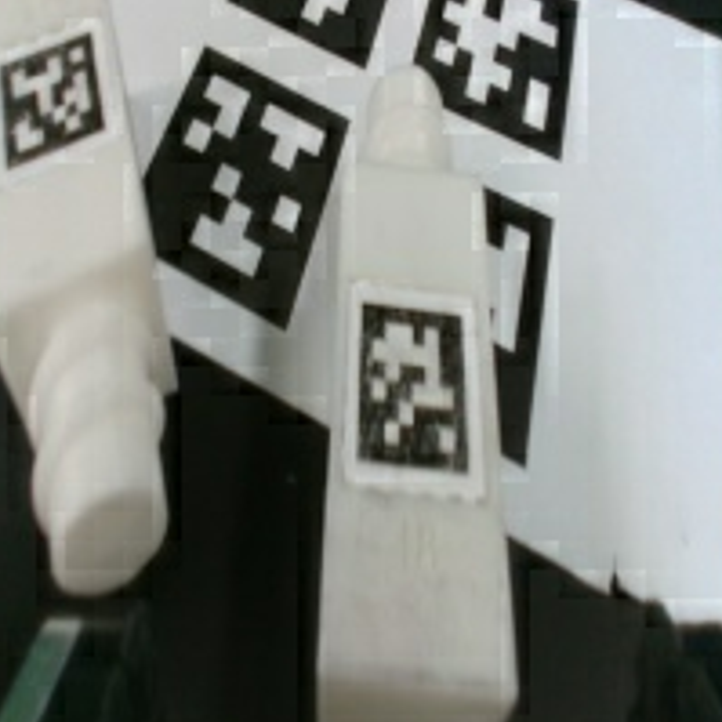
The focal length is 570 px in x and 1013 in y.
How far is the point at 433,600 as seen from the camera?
90 millimetres

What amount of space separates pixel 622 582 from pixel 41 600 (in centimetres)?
12.2

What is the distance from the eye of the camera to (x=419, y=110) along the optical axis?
134 millimetres

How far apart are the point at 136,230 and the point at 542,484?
0.306 ft

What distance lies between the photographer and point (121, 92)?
0.13 metres

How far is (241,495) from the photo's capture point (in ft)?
0.42

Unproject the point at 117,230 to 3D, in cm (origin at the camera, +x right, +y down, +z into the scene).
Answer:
(-4.7, -1.4, 11.2)

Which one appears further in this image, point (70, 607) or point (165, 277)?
point (165, 277)

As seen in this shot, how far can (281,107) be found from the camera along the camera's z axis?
0.557 feet

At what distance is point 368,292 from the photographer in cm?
11.1

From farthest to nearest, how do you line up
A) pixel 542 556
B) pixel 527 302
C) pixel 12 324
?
pixel 527 302, pixel 542 556, pixel 12 324

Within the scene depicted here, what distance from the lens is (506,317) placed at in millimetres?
148

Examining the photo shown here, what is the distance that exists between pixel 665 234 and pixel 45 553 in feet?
0.54

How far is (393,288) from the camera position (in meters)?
0.11

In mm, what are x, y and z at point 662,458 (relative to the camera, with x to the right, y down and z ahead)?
(71, 13, 137)

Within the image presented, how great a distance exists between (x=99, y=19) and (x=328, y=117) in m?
0.06

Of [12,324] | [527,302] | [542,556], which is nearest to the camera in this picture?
[12,324]

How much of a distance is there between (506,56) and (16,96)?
137 millimetres

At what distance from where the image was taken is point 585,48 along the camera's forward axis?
18.8cm

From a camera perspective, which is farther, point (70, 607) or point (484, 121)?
point (484, 121)

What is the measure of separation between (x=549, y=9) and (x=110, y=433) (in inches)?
6.28

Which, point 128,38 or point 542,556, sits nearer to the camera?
point 542,556

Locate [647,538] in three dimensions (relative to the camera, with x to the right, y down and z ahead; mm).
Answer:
(64, 22, 129)
